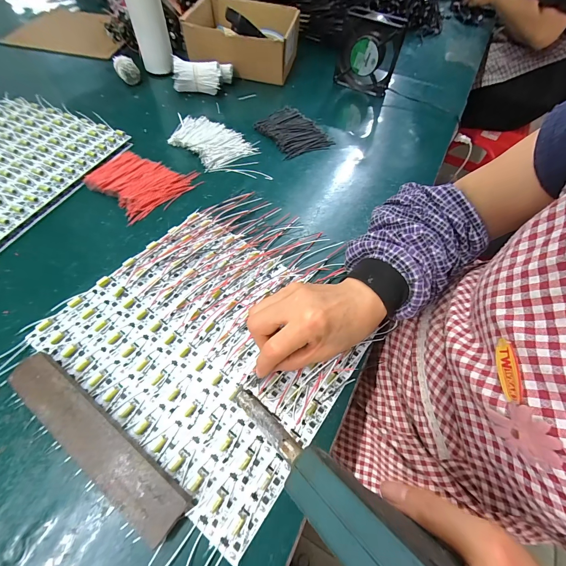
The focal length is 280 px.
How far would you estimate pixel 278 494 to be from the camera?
22.9 cm

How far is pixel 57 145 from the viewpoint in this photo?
44.6 centimetres

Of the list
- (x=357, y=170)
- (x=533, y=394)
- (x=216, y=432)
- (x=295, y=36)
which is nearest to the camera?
(x=533, y=394)

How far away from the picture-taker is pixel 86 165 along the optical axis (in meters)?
0.429

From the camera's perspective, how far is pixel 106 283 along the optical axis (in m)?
0.325

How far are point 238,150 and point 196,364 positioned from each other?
1.214 feet

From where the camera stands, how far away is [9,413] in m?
0.252

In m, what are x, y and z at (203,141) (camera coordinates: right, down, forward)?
(-0.136, -0.242, 0.476)

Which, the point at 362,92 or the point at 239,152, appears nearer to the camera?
the point at 239,152

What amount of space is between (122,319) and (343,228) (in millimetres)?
303

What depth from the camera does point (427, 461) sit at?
304 mm

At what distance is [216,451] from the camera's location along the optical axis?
243 millimetres

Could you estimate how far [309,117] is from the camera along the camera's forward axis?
20.93 inches

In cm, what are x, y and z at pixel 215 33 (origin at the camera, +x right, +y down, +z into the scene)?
(-13.9, -51.6, 57.4)

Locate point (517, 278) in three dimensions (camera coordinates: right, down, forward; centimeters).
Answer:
(16.6, -0.3, 19.6)

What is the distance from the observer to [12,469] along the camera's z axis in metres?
0.230

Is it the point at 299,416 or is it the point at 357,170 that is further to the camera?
the point at 357,170

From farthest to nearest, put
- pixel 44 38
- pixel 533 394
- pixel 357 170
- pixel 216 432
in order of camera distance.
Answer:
pixel 44 38, pixel 357 170, pixel 216 432, pixel 533 394

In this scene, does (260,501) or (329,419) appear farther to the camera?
(329,419)

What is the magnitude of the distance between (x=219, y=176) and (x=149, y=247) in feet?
0.577

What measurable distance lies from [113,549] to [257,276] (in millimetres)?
264

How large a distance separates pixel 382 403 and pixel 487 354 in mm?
165

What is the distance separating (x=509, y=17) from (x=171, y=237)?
49.65 inches
